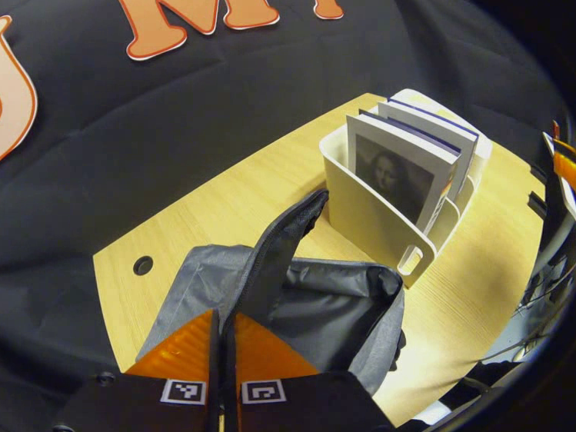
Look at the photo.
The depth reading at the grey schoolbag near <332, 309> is 364 mm.
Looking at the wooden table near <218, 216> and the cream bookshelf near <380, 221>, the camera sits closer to the cream bookshelf.
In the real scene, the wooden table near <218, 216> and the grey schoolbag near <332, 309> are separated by 362 mm, point to point.
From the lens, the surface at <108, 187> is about 445 mm away.
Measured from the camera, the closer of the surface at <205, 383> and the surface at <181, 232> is the surface at <205, 383>.
